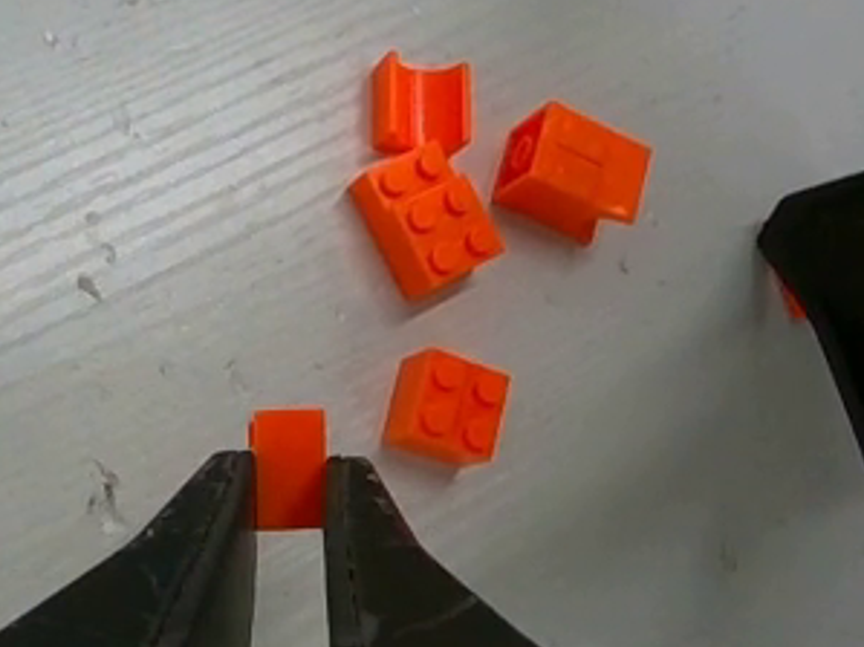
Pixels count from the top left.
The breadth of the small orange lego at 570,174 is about 1.1 inches.
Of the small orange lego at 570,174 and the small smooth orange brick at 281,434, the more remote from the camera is the small orange lego.
